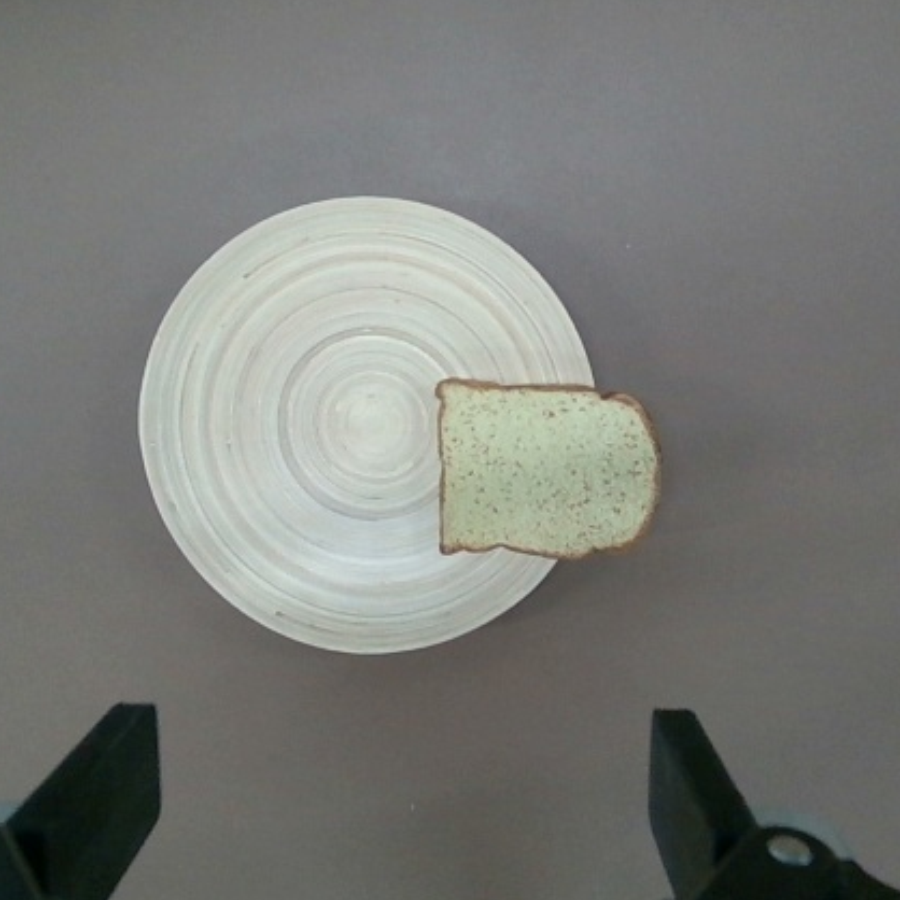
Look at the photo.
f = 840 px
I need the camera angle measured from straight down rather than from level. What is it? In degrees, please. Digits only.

10

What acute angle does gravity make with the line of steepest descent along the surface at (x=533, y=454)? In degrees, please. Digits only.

71

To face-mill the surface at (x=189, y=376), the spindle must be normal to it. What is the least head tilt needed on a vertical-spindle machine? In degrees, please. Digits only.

22

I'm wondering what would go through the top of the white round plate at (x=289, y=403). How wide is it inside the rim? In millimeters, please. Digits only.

274

